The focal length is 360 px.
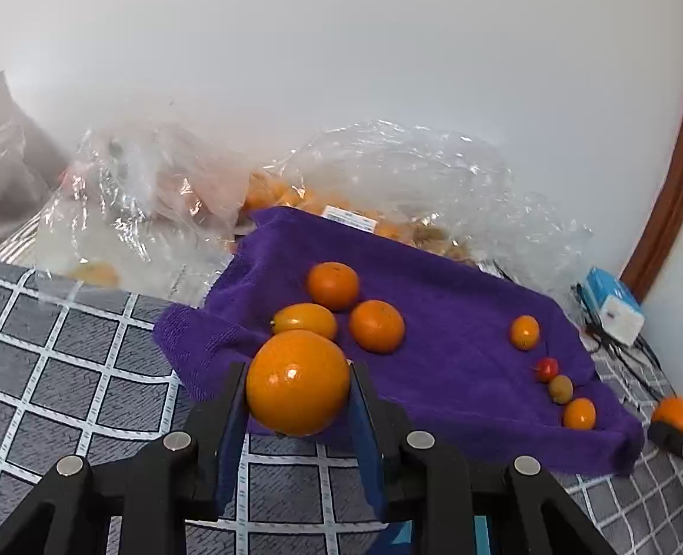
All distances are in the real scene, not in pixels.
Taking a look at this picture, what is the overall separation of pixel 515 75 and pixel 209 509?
551 millimetres

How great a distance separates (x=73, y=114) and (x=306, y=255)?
40.5cm

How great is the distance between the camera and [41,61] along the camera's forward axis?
312 millimetres

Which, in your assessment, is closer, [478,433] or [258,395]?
[258,395]

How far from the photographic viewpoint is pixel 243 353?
17.6cm

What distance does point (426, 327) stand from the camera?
31.1 cm

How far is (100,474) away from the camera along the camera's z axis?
59 mm

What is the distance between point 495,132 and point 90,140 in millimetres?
496

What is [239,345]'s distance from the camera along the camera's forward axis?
17.6 cm

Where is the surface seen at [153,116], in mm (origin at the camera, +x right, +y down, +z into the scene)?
(-240, -213, 393)

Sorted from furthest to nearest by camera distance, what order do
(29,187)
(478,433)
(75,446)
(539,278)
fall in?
1. (539,278)
2. (29,187)
3. (478,433)
4. (75,446)

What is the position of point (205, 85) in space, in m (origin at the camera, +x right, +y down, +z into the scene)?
(-0.164, -0.242, 0.384)

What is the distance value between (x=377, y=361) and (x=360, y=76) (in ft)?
1.119

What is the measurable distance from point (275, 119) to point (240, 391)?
0.400m

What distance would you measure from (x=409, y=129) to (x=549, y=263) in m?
0.284

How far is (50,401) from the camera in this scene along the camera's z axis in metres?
0.139

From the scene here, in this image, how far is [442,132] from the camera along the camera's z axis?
1.320 feet

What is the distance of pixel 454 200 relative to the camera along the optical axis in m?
0.439

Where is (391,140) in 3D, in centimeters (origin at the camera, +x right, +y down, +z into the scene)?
(5.7, -14.8, 37.4)

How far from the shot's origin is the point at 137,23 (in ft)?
1.056

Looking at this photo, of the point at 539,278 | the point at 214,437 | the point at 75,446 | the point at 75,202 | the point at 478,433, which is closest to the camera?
the point at 214,437

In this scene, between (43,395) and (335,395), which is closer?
(335,395)

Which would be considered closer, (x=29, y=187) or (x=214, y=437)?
(x=214, y=437)
